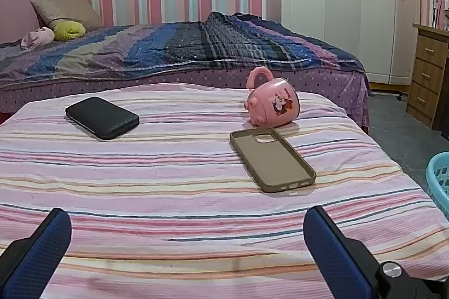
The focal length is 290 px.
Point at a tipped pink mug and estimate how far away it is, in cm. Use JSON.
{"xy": [273, 99], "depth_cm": 43.9}
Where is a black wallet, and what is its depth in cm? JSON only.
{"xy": [102, 118], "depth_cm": 49.5}
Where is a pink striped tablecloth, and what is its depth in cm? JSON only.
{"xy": [167, 207], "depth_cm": 29.8}
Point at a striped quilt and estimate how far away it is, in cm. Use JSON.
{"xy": [167, 50], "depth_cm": 111.1}
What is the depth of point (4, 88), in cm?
107.8
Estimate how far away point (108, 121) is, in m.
0.484
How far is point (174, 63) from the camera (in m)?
1.041
